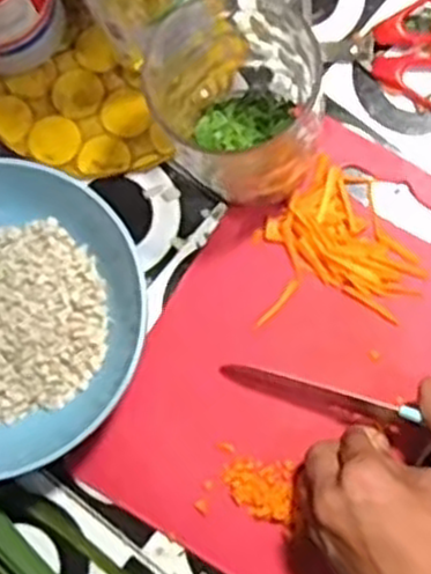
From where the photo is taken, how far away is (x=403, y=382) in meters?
0.518

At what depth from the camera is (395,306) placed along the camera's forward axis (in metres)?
0.524

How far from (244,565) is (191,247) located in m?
0.196

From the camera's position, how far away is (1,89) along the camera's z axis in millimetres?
564

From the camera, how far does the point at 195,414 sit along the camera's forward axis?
1.737ft

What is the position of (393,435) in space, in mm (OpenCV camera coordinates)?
(108, 90, 512)

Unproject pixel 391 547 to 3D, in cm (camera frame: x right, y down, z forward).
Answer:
(8.9, 13.2, 43.0)

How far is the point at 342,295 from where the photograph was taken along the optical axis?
527 mm

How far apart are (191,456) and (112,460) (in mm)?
48

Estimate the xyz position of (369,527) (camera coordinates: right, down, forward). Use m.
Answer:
(0.079, 0.122, 0.434)

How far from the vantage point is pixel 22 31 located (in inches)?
20.38

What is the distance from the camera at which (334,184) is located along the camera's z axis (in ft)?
1.759

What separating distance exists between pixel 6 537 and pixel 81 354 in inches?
4.29

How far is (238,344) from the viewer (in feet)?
1.743

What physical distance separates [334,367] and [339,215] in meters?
0.095

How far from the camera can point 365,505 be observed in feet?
1.430

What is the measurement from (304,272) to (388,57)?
15.8cm

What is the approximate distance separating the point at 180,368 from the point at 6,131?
190mm
